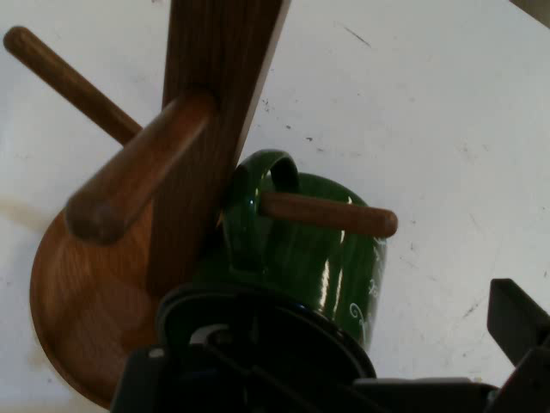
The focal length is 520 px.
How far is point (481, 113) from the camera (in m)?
0.444
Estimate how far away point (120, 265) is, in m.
0.300
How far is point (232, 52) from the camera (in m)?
0.116
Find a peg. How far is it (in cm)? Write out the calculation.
Position in the image: (328, 214)
Edges: (262, 202), (397, 226)
Size in the image = sqrt((397 - 262)^2 + (226 - 202)^2) = 137 px
Real size ≈ 4.5 cm
Depth = focal length * real size / size in the image = 520 * 4.5 / 137 = 17.1 cm
